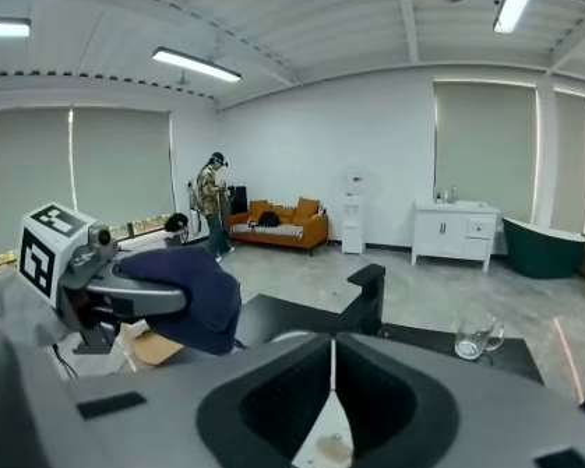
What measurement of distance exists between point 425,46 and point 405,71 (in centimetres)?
45.5

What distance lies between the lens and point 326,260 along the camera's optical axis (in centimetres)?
281.9

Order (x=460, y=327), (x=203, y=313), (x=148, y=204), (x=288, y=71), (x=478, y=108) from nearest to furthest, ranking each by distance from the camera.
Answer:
(x=203, y=313)
(x=460, y=327)
(x=478, y=108)
(x=288, y=71)
(x=148, y=204)

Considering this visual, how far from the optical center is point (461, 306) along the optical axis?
145.2 centimetres

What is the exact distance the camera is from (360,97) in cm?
260.4

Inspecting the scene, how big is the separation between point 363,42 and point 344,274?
2896mm

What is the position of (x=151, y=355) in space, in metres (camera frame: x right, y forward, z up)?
(-0.659, 0.822, -0.540)

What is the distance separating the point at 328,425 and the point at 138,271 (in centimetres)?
48.4

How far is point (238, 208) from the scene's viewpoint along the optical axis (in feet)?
13.44

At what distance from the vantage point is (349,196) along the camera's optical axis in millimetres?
2770

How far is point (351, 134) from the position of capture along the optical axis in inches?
111.33

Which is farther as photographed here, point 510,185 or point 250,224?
point 250,224

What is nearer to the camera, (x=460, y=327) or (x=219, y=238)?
(x=460, y=327)

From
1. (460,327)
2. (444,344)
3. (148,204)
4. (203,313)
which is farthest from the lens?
(148,204)

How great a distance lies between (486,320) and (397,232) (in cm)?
275.8

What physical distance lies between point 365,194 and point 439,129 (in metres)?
1.41

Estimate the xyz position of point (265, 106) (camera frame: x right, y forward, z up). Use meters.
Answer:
(-0.538, 3.476, 2.262)

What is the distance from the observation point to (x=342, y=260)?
2.76 m

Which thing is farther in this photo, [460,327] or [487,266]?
[487,266]

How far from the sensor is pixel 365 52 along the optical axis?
7.103 ft

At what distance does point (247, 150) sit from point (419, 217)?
3231 mm

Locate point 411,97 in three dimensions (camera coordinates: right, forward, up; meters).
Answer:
(1.535, 2.247, 1.885)

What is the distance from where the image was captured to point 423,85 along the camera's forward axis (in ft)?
6.93
